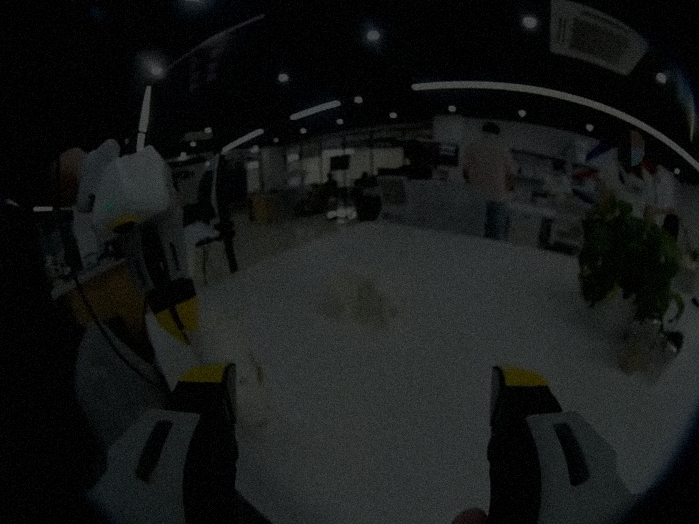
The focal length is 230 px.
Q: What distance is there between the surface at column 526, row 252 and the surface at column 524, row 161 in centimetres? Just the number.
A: 418.7
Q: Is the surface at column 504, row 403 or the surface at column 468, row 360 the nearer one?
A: surface at column 504, row 403
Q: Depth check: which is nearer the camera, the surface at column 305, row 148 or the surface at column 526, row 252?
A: surface at column 526, row 252
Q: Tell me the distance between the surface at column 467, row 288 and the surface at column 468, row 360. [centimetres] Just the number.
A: 27.2
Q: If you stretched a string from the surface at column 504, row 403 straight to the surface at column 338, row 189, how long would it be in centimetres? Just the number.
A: 583.5
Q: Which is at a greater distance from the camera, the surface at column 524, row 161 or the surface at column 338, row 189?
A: surface at column 338, row 189
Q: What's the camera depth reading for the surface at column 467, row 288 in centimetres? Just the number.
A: 56.8
